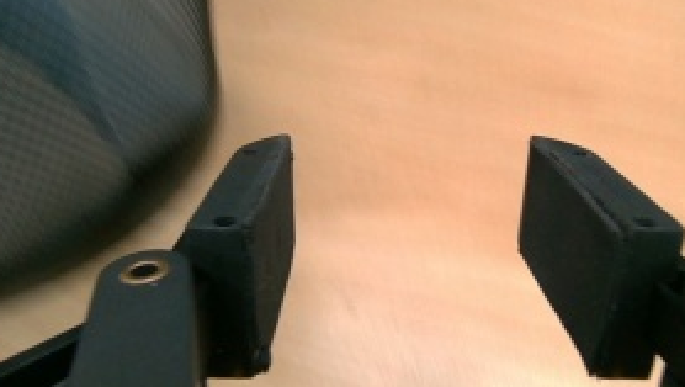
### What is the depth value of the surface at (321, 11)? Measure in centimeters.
roughly 30.0 cm

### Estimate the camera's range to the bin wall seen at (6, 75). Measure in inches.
roughly 5.8 in

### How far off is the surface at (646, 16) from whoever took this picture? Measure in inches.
roughly 12.0 in

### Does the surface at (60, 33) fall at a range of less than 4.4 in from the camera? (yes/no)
no

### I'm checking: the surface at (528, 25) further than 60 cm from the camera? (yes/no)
no

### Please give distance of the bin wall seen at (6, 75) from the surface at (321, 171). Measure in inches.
roughly 4.4 in

